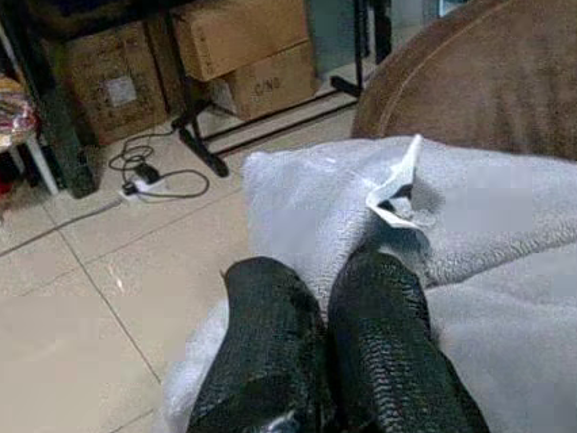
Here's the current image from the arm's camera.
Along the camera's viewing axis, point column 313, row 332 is 71 millimetres out.
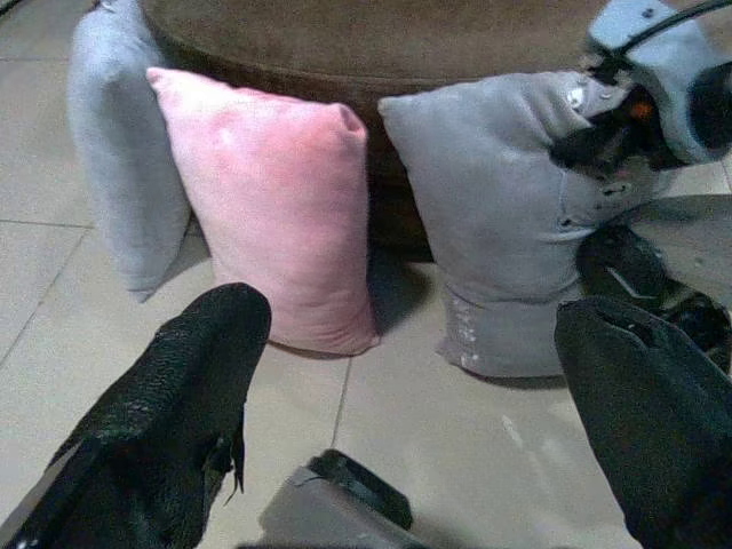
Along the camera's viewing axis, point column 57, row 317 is 751 millimetres out.
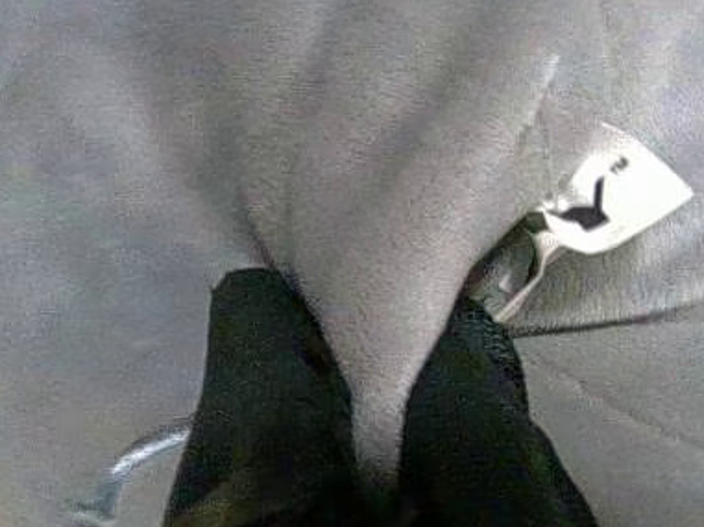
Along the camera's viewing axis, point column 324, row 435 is 61 millimetres out.
